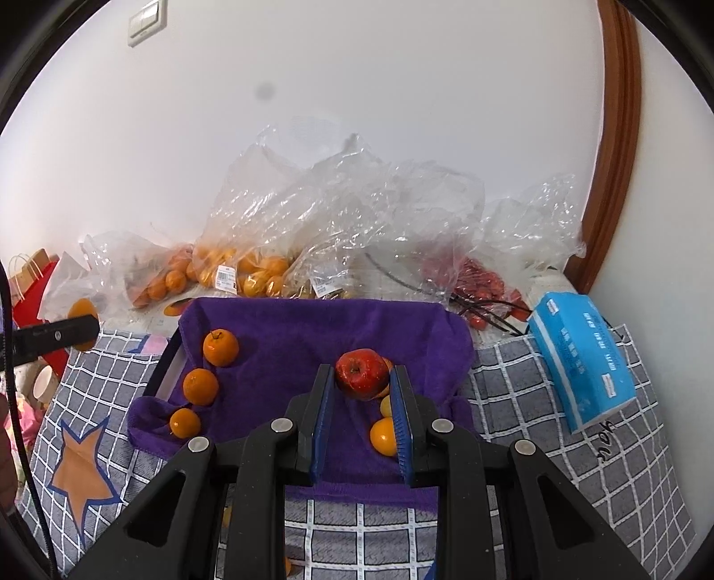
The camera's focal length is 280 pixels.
distance camera the red apple at (360, 373)
(in mm) Tell me briefly.
Close to 111 mm.
Can you tell if the blue tissue pack at (585, 353) is closer to the camera than the point at (288, 260)? Return a boolean.
True
What is the depth value of the point at (375, 86)? (in mm) Tell me briefly.
Looks like 290 mm.
From where the camera stands, is the point at (218, 254) or the point at (293, 115) closer? Tell me briefly.
Pretty sure it's the point at (293, 115).
From where this photo was taken, how far away is the point at (413, 243)? (in mm) Tell me briefly.
That's 284 mm.
